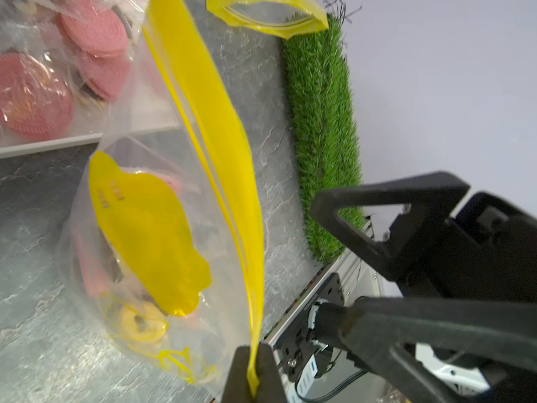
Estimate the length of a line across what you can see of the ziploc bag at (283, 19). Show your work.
Physical size ~ 13.8 cm
Opposite edges: (221, 19), (326, 19)
Size in pixels = 326 - 221 = 105 px
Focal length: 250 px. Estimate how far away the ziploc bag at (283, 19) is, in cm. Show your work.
Distance from the camera = focal length * physical size / size in pixels = 250 * 13.8 / 105 = 32.9 cm
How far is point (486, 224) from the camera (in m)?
0.113
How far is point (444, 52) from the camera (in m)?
0.436
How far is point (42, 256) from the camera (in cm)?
18.0
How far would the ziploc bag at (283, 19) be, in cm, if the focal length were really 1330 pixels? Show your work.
Distance from the camera = focal length * physical size / size in pixels = 1330 * 13.8 / 105 = 174.8 cm
